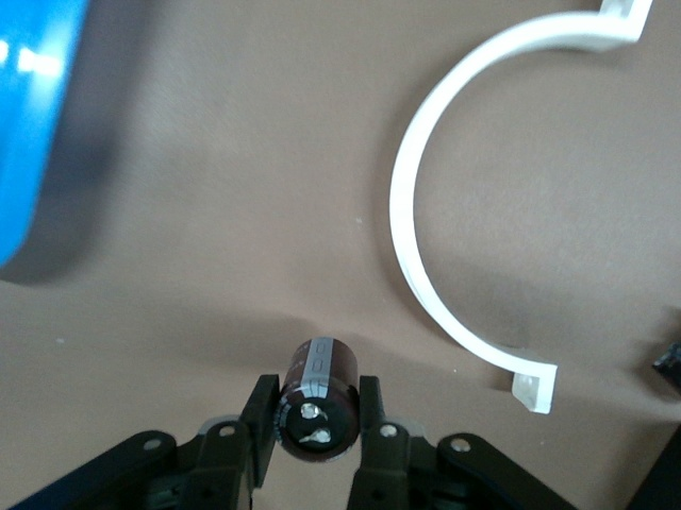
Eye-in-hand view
[INFO] the capacitor @ (x=317, y=409) breadth: 2.7 cm
[INFO] camera range to the white curved strip: 17.2 cm
[INFO] depth of the capacitor @ (x=317, y=409): 13.6 cm
